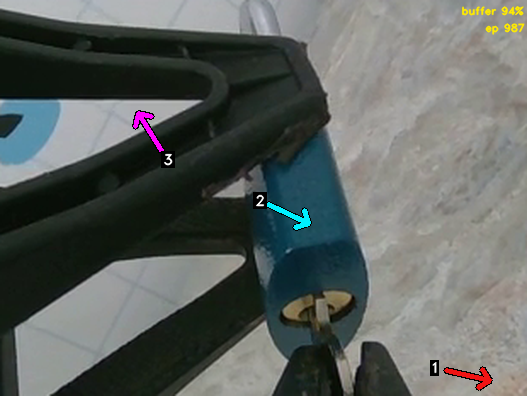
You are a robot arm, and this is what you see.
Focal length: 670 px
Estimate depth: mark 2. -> 8.7 centimeters.
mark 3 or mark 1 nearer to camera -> Mark 1.
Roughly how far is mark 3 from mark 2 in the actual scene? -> 61.1 centimeters.
